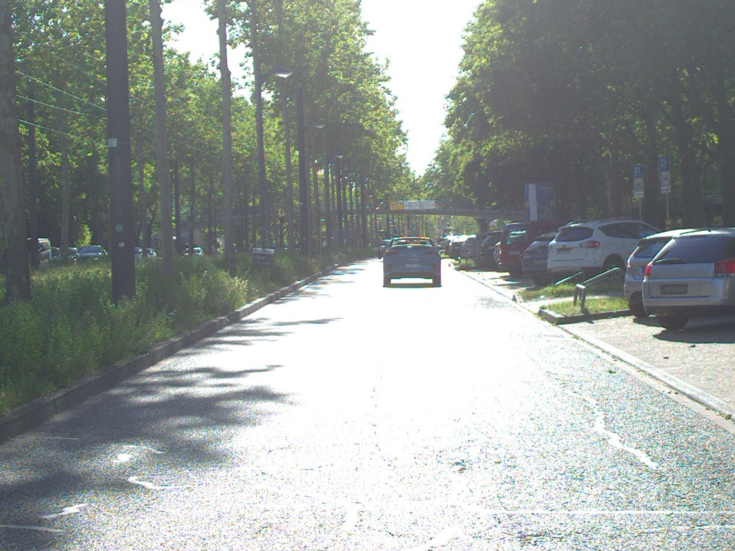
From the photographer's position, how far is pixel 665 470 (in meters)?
11.4

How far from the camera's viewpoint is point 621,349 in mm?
22722

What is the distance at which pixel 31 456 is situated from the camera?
1211cm

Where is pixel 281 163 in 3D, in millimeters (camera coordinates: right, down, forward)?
(-2686, -3471, 54426)

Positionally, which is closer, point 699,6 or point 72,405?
point 72,405

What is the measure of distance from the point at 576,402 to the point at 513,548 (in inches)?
296

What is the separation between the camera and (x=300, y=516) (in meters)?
9.46

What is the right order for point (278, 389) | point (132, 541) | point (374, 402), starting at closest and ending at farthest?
point (132, 541) < point (374, 402) < point (278, 389)

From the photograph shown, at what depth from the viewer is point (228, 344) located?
24245mm

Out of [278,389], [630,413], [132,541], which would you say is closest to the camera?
[132,541]

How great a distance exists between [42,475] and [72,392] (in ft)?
13.5

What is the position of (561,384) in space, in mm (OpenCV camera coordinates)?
(1977, 1104, 17800)

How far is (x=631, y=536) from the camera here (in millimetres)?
8792

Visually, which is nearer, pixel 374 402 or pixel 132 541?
pixel 132 541

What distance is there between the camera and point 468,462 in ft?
38.5

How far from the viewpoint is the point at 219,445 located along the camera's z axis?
12.7 metres

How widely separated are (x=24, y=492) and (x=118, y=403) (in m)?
5.52

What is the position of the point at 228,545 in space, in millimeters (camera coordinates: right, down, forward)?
(-676, 1307, 8521)

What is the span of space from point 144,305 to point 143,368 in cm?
394

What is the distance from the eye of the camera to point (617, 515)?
31.1 ft

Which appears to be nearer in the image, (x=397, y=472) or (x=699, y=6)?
(x=397, y=472)

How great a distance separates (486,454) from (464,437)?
2.79 ft

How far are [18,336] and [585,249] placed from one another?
2907 cm
